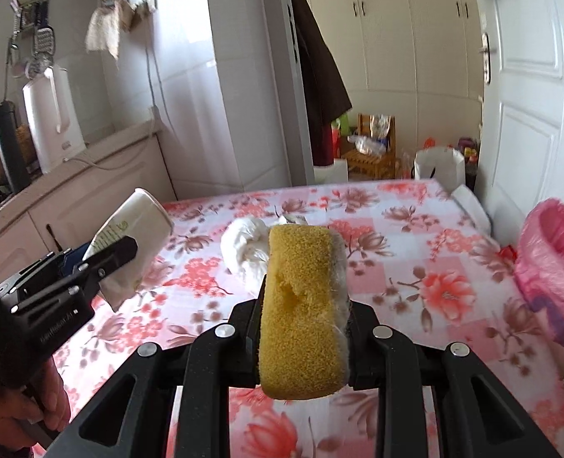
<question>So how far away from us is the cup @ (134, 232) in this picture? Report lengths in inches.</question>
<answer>6.9 inches</answer>
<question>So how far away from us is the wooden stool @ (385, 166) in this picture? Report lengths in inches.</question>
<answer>65.4 inches</answer>
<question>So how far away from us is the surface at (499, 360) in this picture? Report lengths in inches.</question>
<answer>6.3 inches</answer>
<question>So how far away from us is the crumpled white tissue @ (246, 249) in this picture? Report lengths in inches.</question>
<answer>11.9 inches</answer>
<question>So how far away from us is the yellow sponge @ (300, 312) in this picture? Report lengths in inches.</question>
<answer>3.1 inches</answer>
